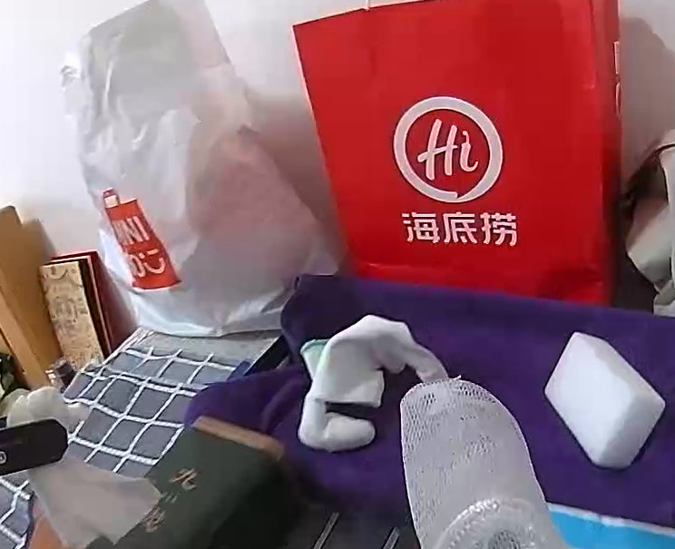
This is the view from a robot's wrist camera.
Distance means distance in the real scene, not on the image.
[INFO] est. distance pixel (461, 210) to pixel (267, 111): 0.282 metres
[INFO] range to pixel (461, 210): 0.427 metres
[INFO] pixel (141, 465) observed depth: 0.419 metres
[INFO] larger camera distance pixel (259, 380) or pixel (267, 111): pixel (267, 111)
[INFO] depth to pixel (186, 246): 0.469 metres
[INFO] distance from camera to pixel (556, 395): 0.335 metres
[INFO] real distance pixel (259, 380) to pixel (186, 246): 0.136 metres
